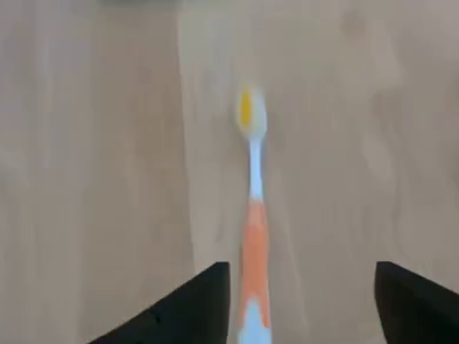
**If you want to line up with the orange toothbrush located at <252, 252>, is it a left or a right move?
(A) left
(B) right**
A

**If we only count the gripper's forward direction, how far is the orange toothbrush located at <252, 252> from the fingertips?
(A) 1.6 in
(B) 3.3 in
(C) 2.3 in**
C

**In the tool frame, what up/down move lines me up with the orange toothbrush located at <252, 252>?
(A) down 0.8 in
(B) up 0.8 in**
A

